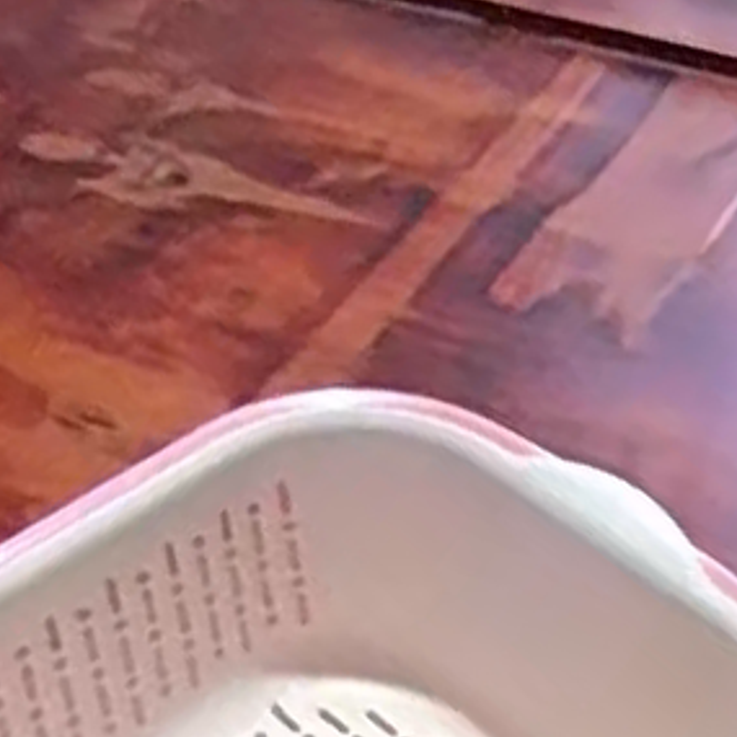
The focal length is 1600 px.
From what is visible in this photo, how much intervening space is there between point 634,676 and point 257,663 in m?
0.131

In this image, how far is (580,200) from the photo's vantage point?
864 millimetres

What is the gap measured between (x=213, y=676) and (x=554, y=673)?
11.7 centimetres

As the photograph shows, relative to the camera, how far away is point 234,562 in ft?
1.836

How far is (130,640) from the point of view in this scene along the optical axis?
1.765ft

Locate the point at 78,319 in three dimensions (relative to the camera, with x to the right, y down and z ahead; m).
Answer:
(-0.143, -0.024, 0.788)

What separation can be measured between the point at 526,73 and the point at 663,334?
24.8 centimetres

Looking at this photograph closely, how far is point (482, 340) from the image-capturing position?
771 mm

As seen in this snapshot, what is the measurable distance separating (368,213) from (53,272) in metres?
0.169

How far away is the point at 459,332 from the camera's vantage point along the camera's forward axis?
2.539 ft

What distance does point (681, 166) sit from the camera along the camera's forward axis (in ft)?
2.936

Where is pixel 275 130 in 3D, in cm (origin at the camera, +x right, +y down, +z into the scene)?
(-5.4, -13.8, 92.5)

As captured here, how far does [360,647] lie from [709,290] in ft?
1.026

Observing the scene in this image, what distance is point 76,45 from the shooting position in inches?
38.86

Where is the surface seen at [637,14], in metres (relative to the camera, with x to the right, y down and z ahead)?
(0.173, -0.227, 1.025)

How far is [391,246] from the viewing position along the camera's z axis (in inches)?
32.76

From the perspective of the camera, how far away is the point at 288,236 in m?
0.822

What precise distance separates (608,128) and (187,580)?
0.476 meters
